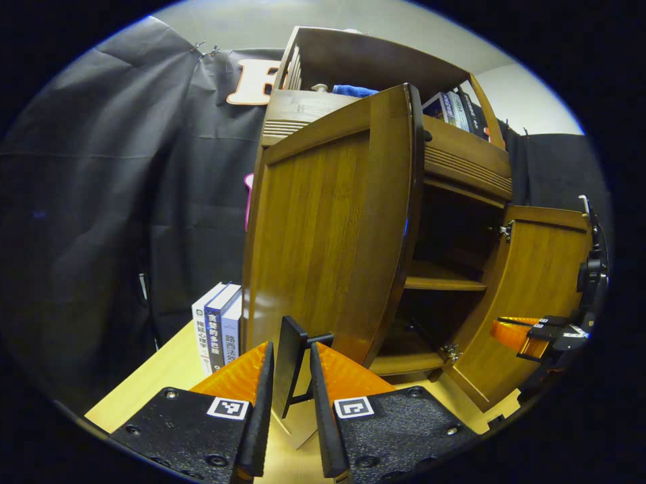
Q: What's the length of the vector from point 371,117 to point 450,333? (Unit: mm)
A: 645
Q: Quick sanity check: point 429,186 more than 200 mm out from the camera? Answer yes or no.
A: yes
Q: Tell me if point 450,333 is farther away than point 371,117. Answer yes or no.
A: yes
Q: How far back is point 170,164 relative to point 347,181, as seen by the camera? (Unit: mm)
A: 361
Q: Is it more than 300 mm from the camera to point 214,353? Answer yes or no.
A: yes
